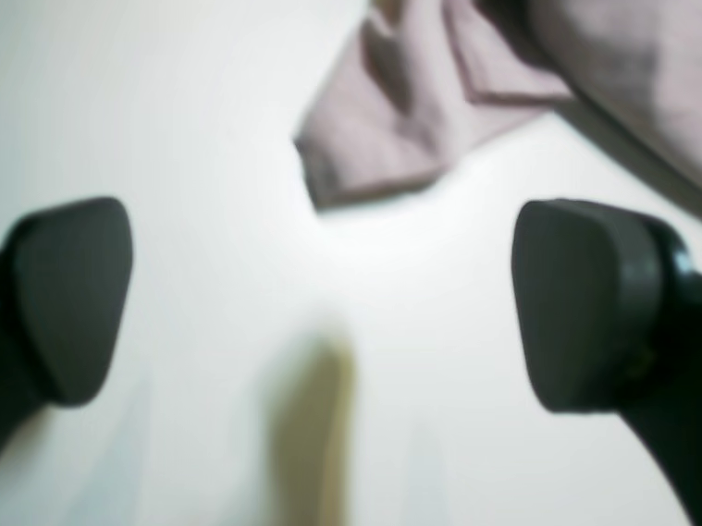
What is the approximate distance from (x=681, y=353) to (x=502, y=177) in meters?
0.14

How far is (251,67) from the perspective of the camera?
18.1cm

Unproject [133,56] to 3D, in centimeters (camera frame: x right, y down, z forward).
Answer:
(-7.6, -7.2, 17.2)

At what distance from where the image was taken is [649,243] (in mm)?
66

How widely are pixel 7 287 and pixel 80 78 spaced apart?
5.23 inches

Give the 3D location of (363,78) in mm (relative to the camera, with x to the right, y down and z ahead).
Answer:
(5, -69, 187)

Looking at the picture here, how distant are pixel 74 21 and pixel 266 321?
123mm

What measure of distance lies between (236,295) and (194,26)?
0.10 metres

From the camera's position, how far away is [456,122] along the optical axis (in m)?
0.19

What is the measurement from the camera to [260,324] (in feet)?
0.56

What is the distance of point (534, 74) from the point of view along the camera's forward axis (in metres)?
0.21

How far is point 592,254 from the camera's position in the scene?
70 millimetres

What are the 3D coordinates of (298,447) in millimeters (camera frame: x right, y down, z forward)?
(-18, 62, 169)

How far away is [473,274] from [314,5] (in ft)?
0.39

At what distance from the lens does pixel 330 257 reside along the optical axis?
0.18m

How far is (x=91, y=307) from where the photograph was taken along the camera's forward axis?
0.265ft

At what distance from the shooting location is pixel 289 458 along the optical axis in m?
0.17

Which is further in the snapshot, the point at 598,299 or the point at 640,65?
the point at 640,65

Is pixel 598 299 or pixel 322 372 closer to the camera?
pixel 598 299

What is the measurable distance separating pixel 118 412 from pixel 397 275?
0.342 ft

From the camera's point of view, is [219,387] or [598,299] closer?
[598,299]
